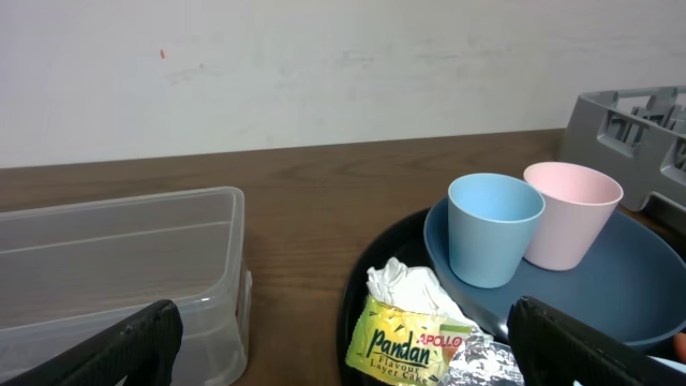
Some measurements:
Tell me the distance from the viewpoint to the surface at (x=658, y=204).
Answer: I'd estimate 382 mm.
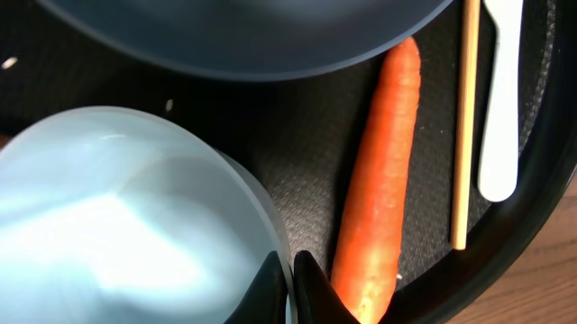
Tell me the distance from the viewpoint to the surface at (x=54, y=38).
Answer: I'd estimate 131 mm.
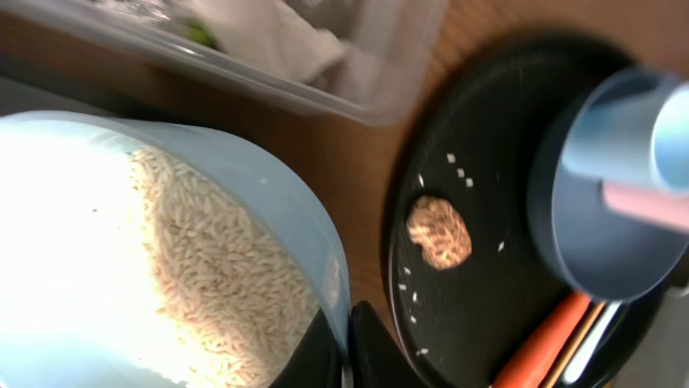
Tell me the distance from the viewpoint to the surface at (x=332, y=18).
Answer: I'd estimate 236 mm.
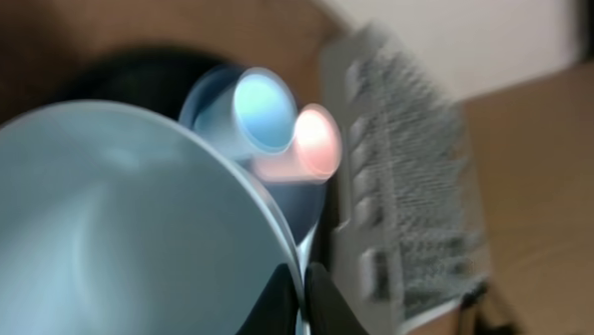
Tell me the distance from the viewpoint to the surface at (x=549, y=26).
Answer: I'd estimate 703 mm.
